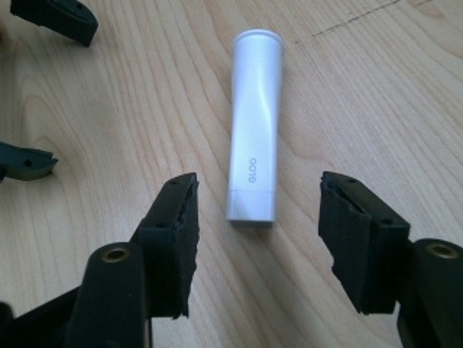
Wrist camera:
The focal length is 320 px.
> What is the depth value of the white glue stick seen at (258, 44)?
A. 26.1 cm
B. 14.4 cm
B.
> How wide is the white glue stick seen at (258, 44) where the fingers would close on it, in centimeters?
1.8 cm
